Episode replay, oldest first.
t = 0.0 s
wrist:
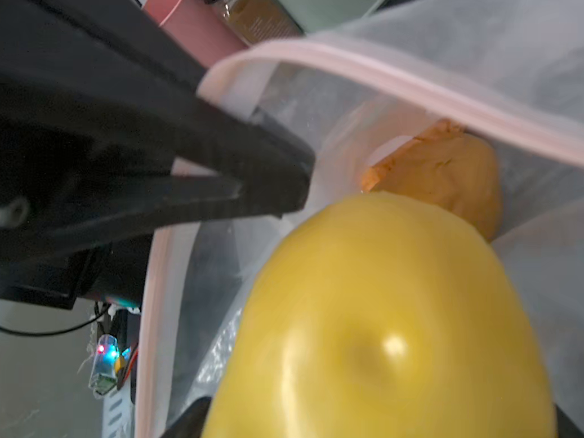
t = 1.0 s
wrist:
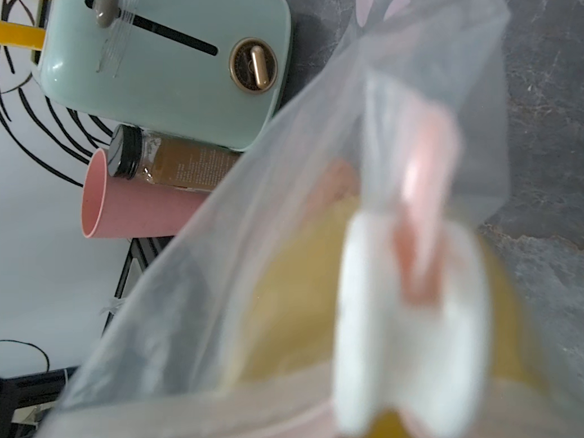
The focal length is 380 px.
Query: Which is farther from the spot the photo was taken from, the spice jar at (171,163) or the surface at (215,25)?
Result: spice jar at (171,163)
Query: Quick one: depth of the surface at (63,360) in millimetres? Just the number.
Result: 687
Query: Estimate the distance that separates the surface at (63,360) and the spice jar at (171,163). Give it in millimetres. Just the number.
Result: 483
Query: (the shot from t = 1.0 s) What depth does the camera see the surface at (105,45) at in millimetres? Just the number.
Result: 257
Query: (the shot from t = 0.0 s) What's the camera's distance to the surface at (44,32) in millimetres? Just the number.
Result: 72
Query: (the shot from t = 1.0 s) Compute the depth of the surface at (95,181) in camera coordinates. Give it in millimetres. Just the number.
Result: 403
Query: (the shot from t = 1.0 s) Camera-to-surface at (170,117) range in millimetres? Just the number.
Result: 309
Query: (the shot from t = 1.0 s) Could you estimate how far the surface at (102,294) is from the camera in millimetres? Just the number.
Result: 651
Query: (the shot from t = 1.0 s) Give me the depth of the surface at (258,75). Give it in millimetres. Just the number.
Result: 294
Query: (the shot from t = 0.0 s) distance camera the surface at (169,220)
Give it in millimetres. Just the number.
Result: 99
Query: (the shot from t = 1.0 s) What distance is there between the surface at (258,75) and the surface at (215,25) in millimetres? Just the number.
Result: 41
